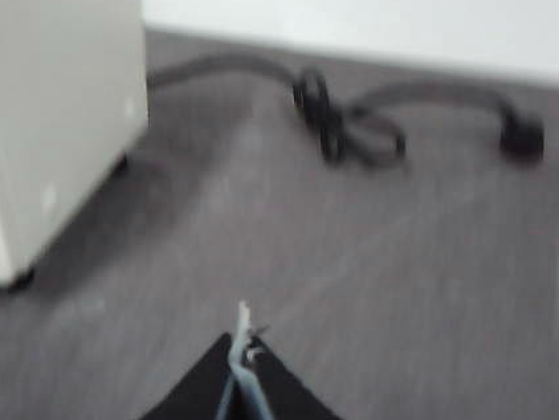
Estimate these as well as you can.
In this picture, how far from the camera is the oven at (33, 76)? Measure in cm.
30 cm
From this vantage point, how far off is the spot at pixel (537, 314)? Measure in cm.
37 cm
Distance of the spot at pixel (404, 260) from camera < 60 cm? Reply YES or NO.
YES
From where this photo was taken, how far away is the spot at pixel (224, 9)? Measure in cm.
72 cm
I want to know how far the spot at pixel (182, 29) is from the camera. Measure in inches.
29 in
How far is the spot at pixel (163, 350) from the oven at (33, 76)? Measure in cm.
16 cm
